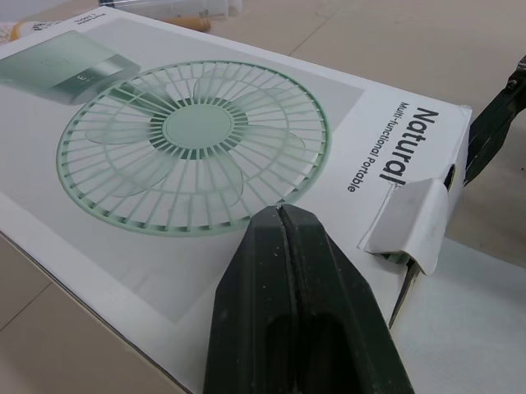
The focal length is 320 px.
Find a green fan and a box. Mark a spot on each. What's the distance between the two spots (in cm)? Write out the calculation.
Green fan: pixel (185, 148), depth ≈ 12.9 cm
Box: pixel (152, 133), depth ≈ 13.7 cm
Difference across the image ≈ 1.8 cm
Depth difference = 13.7 − 12.9 = 0.8 cm
Distance = √(difference across the image² + depth difference²) = √(1.8² + 0.8²) = 2.0 cm
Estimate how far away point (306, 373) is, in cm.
6.2
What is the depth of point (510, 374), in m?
0.141
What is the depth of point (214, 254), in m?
0.097
